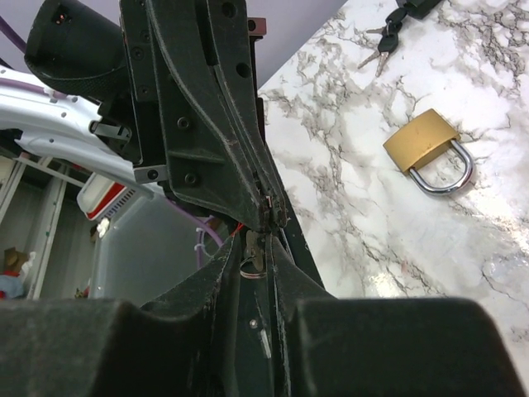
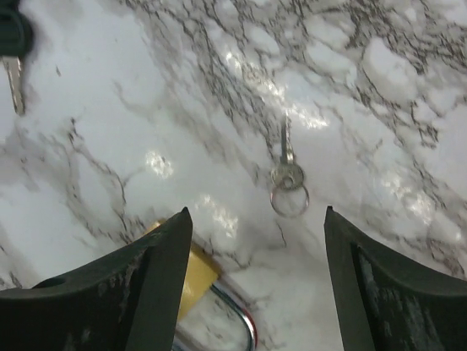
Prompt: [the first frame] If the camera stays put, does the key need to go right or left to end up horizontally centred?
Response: Left.

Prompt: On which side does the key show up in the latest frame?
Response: Left.

